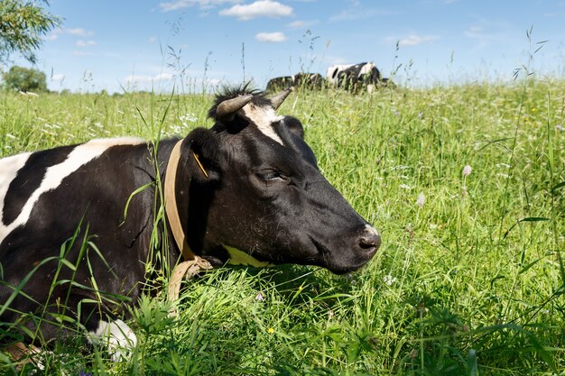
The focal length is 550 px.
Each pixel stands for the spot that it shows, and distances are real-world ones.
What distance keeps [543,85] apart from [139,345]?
34.3 ft

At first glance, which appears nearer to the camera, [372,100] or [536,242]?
[536,242]

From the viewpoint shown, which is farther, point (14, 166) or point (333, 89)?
point (333, 89)

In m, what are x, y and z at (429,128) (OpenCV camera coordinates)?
(1.64, -0.67, 6.13)

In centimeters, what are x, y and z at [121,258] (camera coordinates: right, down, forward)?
(-94, 41, 319)

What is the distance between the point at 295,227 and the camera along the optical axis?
307cm

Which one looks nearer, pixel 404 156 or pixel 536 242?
pixel 536 242

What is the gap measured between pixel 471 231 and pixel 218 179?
1994 millimetres

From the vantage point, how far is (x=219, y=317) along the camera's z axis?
9.66 feet

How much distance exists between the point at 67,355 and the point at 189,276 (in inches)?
42.9

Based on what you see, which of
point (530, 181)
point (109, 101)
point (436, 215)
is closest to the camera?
point (436, 215)

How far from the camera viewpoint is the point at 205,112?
6059mm

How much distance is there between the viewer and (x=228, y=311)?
9.85 ft

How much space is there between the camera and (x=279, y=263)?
330 cm

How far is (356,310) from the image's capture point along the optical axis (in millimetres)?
2953

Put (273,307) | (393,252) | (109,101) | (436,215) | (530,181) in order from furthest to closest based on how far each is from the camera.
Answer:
(109,101)
(530,181)
(436,215)
(393,252)
(273,307)

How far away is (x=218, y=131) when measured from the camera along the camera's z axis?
10.8 ft

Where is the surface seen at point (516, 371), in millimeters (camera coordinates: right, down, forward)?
(989, 777, 2309)

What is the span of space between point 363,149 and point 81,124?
3.60 meters

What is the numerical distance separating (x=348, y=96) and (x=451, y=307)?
184 inches

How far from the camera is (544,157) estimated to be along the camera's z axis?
6074mm

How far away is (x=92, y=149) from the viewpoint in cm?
371

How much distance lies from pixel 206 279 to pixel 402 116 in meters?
3.49
